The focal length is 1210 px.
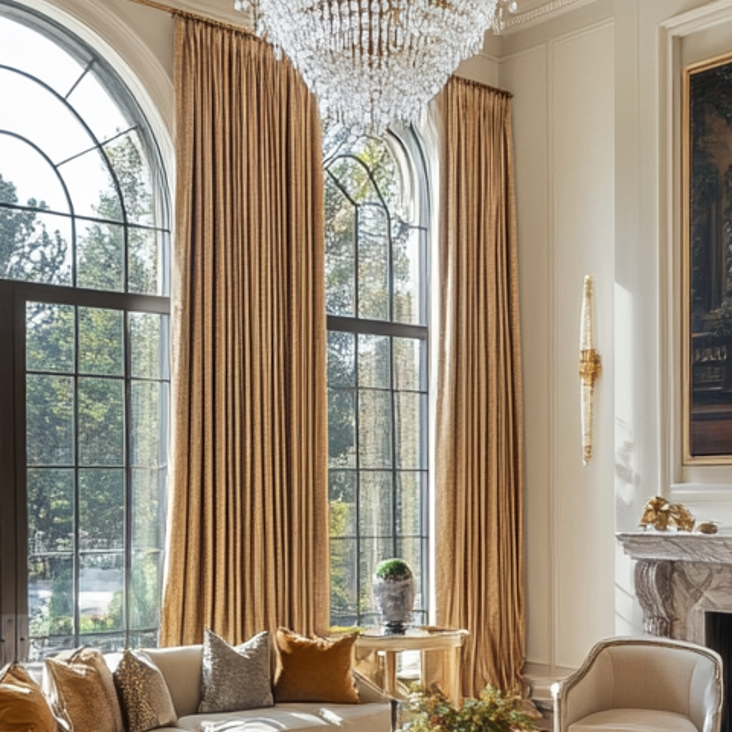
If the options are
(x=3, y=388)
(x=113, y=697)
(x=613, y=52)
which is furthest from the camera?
(x=613, y=52)

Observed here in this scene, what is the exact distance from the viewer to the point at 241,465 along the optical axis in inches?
293

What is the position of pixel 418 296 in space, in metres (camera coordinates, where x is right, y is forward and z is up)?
(0.38, 8.95, 0.50)

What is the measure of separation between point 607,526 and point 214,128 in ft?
12.1

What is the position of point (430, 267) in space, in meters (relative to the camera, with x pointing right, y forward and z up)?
(0.46, 8.90, 0.70)

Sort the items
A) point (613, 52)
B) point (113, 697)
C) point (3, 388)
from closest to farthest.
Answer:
point (113, 697)
point (3, 388)
point (613, 52)

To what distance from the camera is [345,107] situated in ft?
16.4

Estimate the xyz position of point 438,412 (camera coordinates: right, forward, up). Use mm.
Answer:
(507, 8591, -336)

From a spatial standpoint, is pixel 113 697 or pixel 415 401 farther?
pixel 415 401

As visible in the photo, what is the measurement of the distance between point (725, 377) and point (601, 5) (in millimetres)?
2867

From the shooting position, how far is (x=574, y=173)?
8736 millimetres

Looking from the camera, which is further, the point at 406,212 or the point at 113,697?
the point at 406,212

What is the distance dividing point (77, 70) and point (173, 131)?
2.16 feet

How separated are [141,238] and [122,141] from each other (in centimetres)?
60

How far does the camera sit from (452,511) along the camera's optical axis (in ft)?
27.9

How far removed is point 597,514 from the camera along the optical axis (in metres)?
8.32

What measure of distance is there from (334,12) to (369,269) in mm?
4051

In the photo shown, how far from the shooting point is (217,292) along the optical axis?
7.45 meters

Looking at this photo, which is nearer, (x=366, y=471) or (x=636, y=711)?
(x=636, y=711)

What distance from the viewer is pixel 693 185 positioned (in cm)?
756

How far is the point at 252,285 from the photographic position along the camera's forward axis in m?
7.62

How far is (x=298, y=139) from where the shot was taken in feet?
26.3

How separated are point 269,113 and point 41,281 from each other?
1.91m
